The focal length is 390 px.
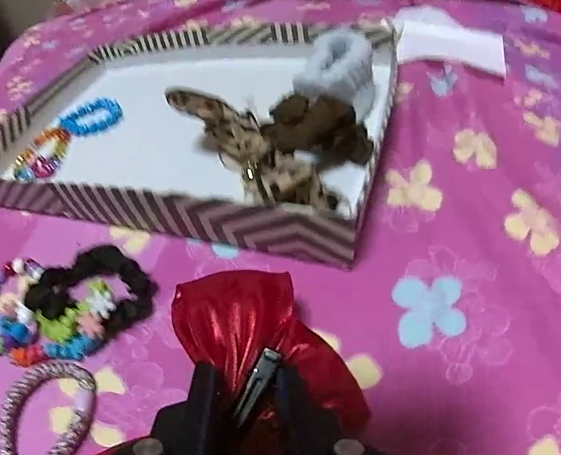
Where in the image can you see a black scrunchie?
(112, 279)

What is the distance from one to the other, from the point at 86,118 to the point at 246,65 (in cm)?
16.1

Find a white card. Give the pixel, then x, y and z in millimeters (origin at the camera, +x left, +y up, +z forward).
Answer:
(454, 43), at (-166, 177, 310)

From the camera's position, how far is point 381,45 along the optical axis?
0.992ft

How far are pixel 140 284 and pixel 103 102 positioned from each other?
238mm

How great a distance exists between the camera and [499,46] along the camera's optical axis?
11.69 inches

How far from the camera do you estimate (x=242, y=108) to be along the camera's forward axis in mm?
291

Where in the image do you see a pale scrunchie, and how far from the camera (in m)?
(343, 62), 0.234 m

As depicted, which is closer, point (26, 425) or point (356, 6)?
point (26, 425)

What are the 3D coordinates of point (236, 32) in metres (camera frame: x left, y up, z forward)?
(0.037, 0.189, 0.336)

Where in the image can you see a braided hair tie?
(46, 421)

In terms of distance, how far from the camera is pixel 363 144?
0.221m

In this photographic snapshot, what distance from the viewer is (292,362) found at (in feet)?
0.412

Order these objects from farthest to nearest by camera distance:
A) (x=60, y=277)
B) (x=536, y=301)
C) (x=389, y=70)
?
(x=389, y=70)
(x=60, y=277)
(x=536, y=301)

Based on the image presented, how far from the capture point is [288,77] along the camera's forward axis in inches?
12.43

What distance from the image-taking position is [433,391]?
0.452ft

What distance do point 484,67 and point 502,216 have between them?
0.179 m

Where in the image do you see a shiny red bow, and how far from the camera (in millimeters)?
[246, 323], 131 millimeters

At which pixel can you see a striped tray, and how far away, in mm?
(194, 222), 191 mm

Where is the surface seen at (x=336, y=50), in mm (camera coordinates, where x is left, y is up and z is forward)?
(-42, 126, 252)

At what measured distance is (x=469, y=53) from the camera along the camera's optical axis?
0.983 feet

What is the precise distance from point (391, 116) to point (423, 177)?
0.067m

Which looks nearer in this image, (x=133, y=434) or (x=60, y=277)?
(x=133, y=434)
